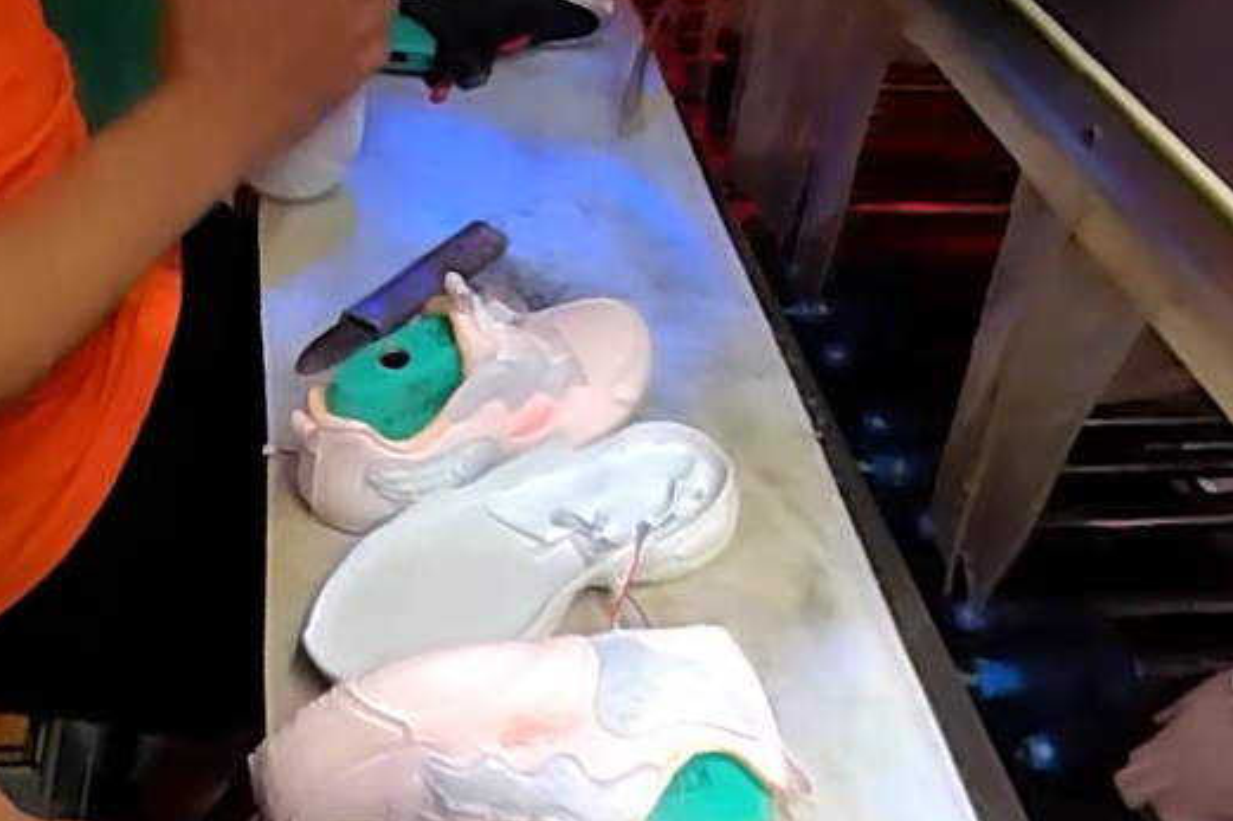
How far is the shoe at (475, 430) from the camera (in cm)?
62.2
